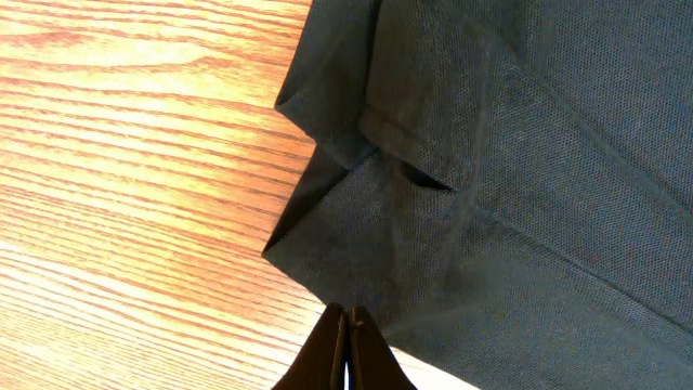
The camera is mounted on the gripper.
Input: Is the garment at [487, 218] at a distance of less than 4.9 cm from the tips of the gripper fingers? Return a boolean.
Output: False
